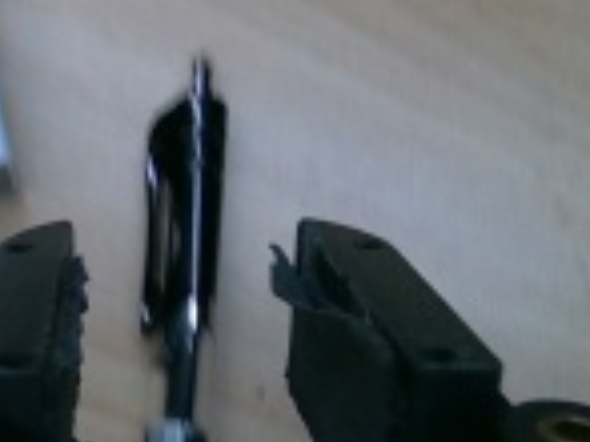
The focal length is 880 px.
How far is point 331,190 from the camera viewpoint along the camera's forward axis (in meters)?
0.188

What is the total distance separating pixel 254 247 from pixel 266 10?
2.21 inches

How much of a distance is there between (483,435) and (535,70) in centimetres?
14.1

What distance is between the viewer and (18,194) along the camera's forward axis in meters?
0.175

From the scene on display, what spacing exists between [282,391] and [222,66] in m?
0.072

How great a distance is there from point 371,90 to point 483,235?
3.9 cm

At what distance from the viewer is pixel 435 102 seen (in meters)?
0.199

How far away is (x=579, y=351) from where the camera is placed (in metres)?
0.186

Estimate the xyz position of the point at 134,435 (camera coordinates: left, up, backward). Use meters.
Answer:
(0.031, -0.041, -0.164)

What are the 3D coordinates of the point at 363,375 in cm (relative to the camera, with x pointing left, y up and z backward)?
(-0.6, -1.4, -8.4)

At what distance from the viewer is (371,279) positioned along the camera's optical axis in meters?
0.092

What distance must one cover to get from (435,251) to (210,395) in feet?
0.181

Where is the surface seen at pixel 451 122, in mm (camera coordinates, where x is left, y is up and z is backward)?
(-32, 21, -198)

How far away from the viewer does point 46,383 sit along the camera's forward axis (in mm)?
74

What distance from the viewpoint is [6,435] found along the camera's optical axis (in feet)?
0.238

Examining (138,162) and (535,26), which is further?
(535,26)

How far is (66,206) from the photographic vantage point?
17.6 centimetres

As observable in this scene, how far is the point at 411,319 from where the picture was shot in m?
0.084

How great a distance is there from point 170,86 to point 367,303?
114 millimetres
